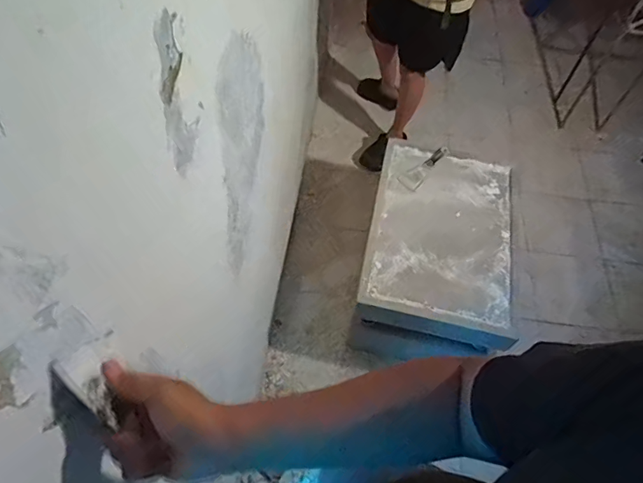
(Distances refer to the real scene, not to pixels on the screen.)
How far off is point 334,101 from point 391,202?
0.802 metres

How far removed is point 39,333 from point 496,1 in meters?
2.701

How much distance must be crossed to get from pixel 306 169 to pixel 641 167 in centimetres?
135.0

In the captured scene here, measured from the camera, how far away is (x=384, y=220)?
133.8 cm

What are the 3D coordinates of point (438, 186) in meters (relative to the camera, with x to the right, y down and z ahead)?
(0.370, -0.174, 1.420)

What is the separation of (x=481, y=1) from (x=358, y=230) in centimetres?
163.0

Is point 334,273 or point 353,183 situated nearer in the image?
point 334,273

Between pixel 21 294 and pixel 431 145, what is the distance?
1791mm

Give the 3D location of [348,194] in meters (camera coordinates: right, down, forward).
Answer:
(0.109, -0.188, 1.802)

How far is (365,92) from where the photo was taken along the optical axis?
2.028m

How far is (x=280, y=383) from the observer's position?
1.435 metres

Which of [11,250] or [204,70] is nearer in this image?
[11,250]

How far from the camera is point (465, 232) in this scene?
4.403ft

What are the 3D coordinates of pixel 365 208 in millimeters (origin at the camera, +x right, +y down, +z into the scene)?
(175, -134, 1796)

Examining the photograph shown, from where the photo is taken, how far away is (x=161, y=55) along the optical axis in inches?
17.74

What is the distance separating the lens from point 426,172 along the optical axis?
4.692ft

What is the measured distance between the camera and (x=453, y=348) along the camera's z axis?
1295 mm

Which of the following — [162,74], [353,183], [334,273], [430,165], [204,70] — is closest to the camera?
[162,74]

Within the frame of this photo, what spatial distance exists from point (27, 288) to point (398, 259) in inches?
42.05

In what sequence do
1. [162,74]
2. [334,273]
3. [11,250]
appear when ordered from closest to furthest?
[11,250]
[162,74]
[334,273]

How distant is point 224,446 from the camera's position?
14.60 inches

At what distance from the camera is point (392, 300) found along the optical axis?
120.7 centimetres

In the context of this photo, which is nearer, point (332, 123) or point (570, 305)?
point (570, 305)
